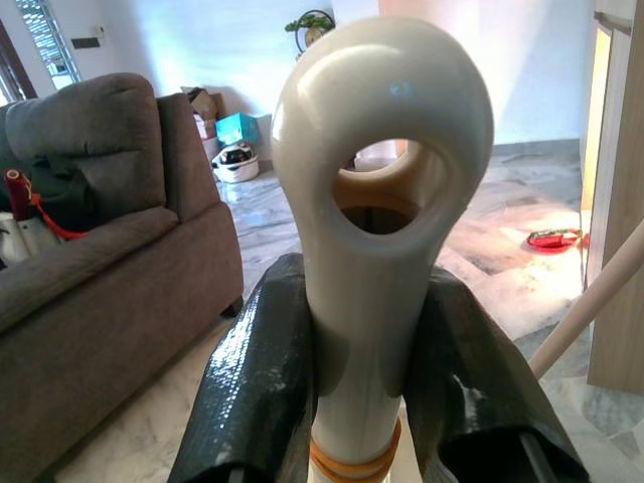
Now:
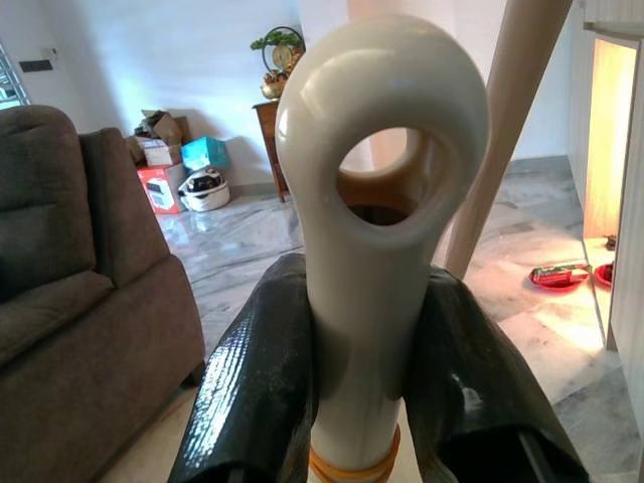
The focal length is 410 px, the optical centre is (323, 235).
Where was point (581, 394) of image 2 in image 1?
[555, 326]
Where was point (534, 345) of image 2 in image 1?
[523, 291]
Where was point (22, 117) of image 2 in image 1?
[119, 81]
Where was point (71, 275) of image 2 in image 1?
[149, 208]
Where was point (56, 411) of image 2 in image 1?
[138, 310]
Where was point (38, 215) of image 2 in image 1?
[127, 159]
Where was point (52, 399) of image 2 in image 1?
[135, 301]
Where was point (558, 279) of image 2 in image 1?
[551, 241]
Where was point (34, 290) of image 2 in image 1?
[122, 217]
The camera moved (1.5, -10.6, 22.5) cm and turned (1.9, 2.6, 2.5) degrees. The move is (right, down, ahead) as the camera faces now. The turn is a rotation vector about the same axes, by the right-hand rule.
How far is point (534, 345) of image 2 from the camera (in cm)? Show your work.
Match in image 1: (523, 291)
Lens distortion: small
With the camera's turn undone = (523, 291) rotated by (-1.9, -2.6, -2.5) degrees = (504, 295)
Disparity in y = 295 - 345 = -50 px
Pixels from centre = 295 - 235 = 60 px
Depth = (focal length × move down - pixels from centre × move ahead) / disparity = (410 × (-10.6) - 60 × 22.5) / (-50) = (-4346 - 1350) / (-50) = -5696 / (-50) = 113.9 cm
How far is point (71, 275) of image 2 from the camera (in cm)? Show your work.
Match in image 1: (149, 208)
Lens distortion: small
With the camera's turn undone = (149, 208) rotated by (-1.9, -2.6, -2.5) degrees = (126, 229)
Disparity in x = 126 - 71 = 55 px
Pixels from centre = 126 - 323 = -197 px
Depth = (focal length × move right - pixels from centre × move ahead) / disparity = (410 × 1.5 - (-197) × 22.5) / 55 = (615 - (-4432.5)) / 55 = 5047.5 / 55 = 91.8 cm
